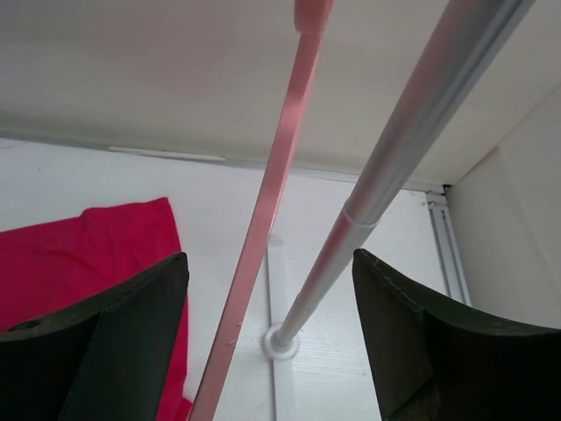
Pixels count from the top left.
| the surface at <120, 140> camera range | 0.711 m |
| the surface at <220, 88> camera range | 0.592 m |
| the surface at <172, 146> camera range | 0.724 m |
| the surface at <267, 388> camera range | 0.532 m |
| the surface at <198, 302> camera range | 0.581 m |
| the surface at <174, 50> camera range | 0.530 m |
